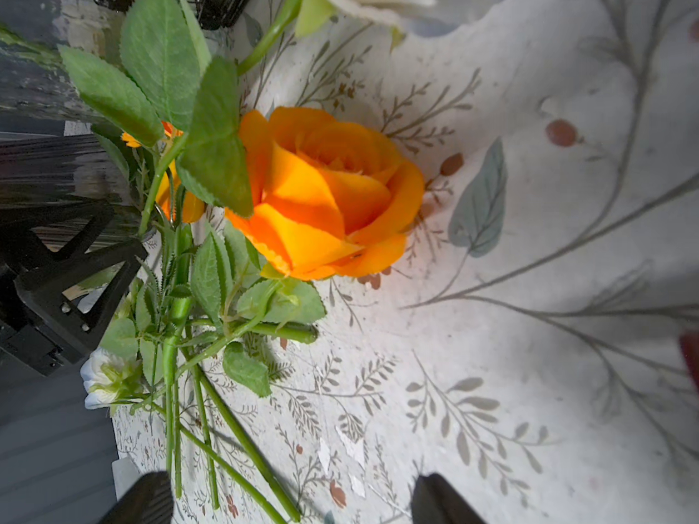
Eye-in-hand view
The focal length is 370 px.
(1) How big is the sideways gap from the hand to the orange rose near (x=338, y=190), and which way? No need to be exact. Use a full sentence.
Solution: Centering the tool tip on the orange rose near (x=338, y=190) calls for a sideways translation of 1 centimeter to the right.
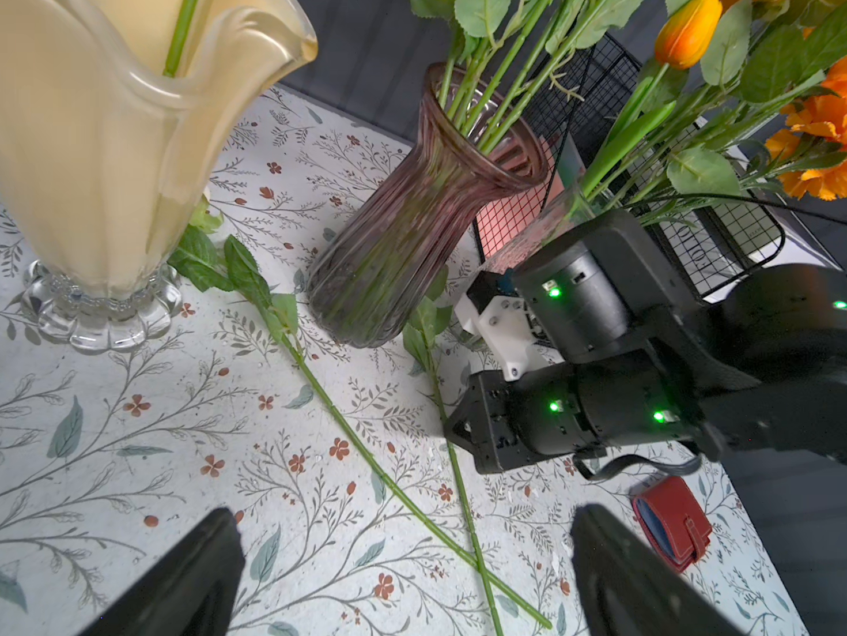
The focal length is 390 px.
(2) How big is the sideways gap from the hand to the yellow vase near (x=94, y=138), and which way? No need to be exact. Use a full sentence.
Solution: Centering the tool tip on the yellow vase near (x=94, y=138) calls for a sideways translation of 11 centimeters to the left.
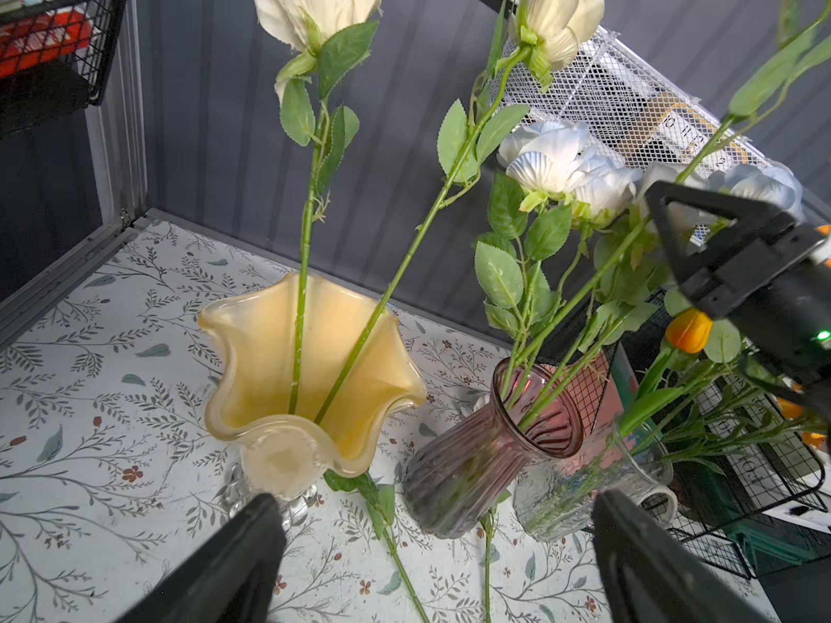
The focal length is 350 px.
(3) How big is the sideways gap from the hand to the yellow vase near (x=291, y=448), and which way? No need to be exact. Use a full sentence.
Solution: Centering the tool tip on the yellow vase near (x=291, y=448) calls for a sideways translation of 9 centimeters to the left.
